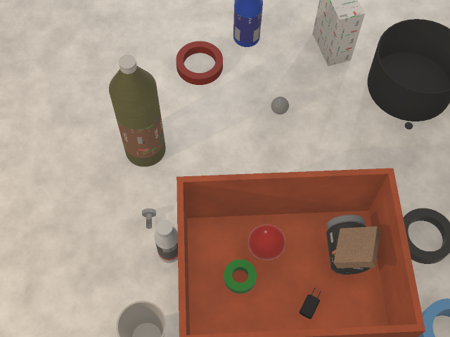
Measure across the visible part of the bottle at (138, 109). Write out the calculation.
Physical span: about 8.4 cm
Edge pixels: (115, 115), (158, 105)
Span in the image = sqrt((158 - 115)^2 + (115 - 105)^2) = 44 px
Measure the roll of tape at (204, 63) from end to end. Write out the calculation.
Physical span: about 10.5 cm
Edge pixels: (176, 63), (222, 63)
Span in the image = 222 - 176 = 46 px
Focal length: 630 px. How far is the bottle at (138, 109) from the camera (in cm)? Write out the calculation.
Distance from the camera = focal length * physical span / span in the image = 630 * 8.4 / 44 = 120.3 cm
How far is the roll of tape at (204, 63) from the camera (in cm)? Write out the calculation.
Distance from the camera = focal length * physical span / span in the image = 630 * 10.5 / 46 = 143.8 cm
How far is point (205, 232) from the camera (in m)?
1.276
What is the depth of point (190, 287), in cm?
122.2
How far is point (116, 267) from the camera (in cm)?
124.3
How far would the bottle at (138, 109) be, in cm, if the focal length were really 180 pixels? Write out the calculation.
Distance from the camera = focal length * physical span / span in the image = 180 * 8.4 / 44 = 34.4 cm
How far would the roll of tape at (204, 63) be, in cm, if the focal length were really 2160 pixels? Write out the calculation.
Distance from the camera = focal length * physical span / span in the image = 2160 * 10.5 / 46 = 493.0 cm
